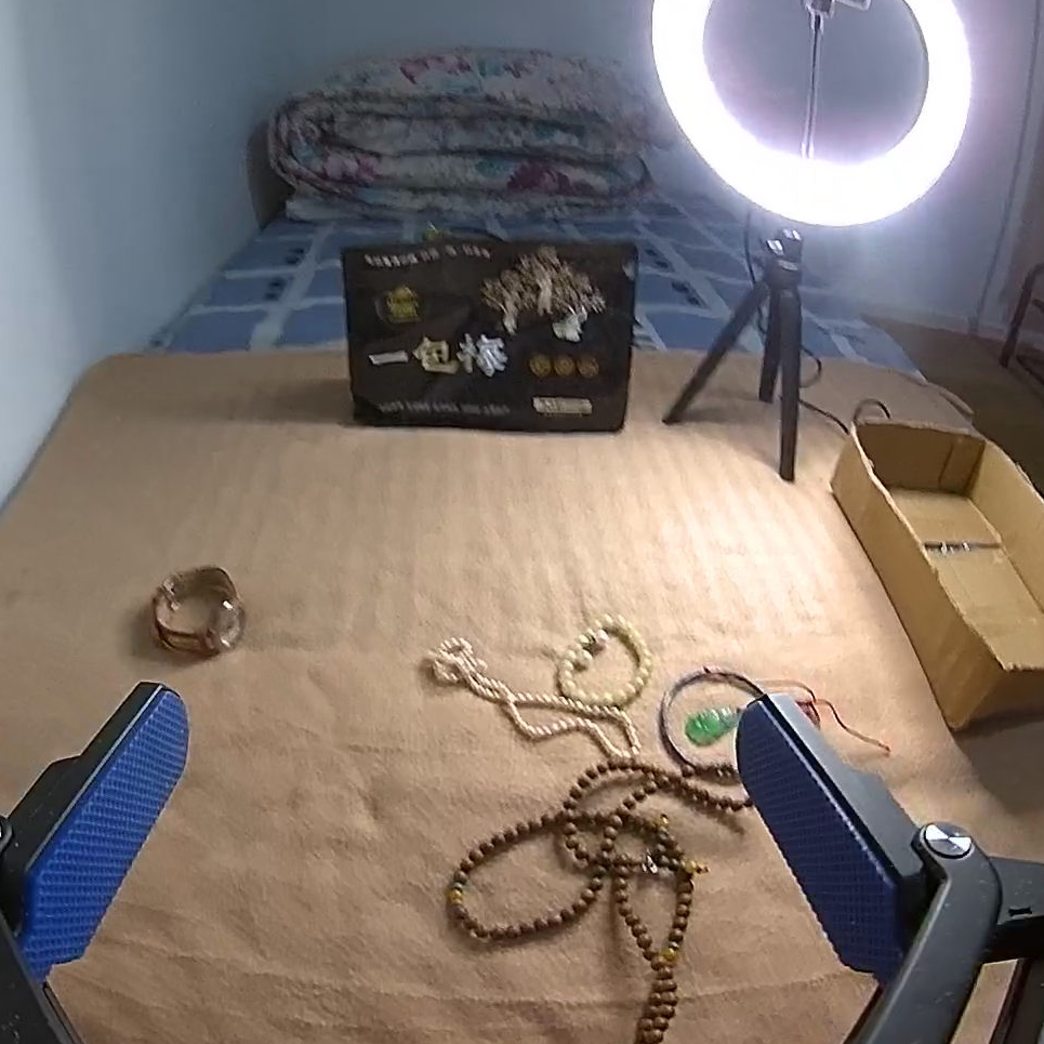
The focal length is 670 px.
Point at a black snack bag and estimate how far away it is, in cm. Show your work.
Position in the image: (466, 331)
Edge pixels: (348, 328), (632, 339)
Span in the image = sqrt((632 - 348)**2 + (339 - 328)**2) = 284 px
Physical span ~ 23.3 cm
Depth = focal length * physical span / span in the image = 670 * 23.3 / 284 = 55.0 cm
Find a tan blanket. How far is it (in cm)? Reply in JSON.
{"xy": [280, 995], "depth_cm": 22.1}
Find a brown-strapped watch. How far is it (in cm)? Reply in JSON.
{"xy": [209, 585], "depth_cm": 39.9}
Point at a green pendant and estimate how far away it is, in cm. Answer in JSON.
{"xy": [708, 727], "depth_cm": 32.9}
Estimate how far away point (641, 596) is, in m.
0.410
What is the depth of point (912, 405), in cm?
63.2
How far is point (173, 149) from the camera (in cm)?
76.0
